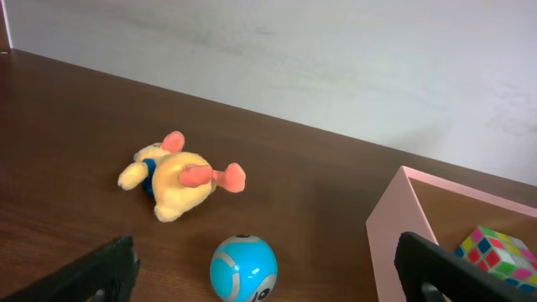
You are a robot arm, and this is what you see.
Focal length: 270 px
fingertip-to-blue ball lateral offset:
0.020 m left
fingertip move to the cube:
0.261 m right / 0.168 m down / 0.157 m forward
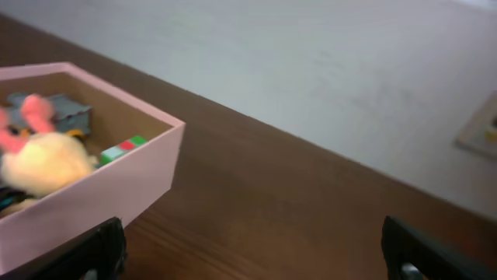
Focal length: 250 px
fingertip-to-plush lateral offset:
0.180 m left
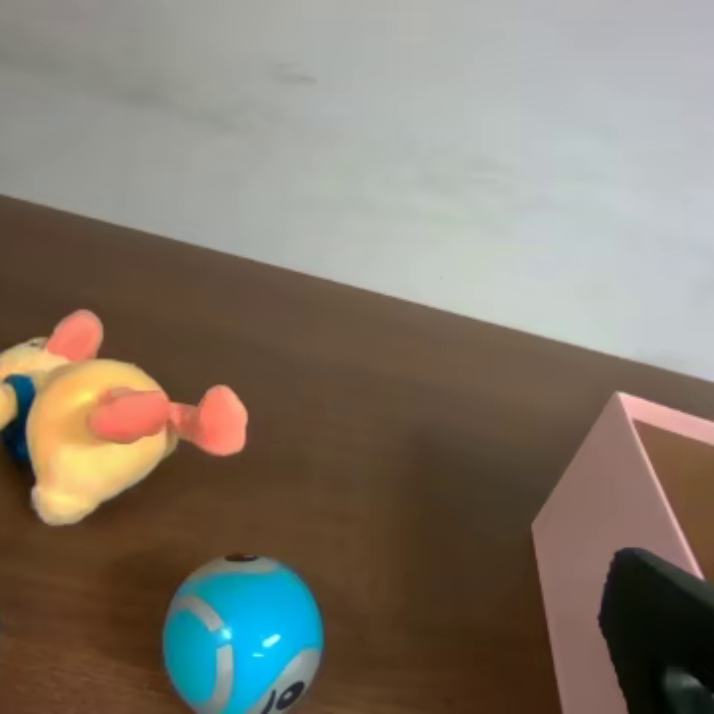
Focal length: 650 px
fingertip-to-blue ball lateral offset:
0.020 m left
